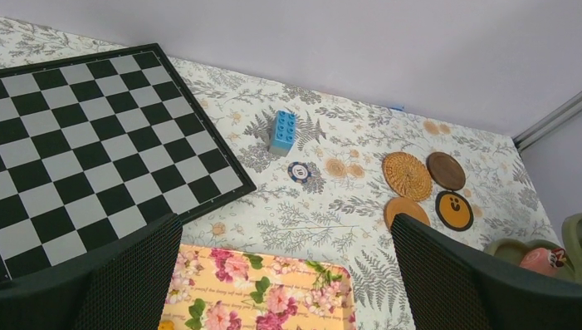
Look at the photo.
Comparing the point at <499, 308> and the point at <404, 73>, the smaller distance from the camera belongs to the point at <499, 308>.
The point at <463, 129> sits 32 inches from the camera.
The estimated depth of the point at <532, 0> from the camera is 23 inches.
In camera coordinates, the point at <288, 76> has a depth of 27 inches.
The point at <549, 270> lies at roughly 24 inches from the camera.
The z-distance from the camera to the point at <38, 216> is 16 inches.
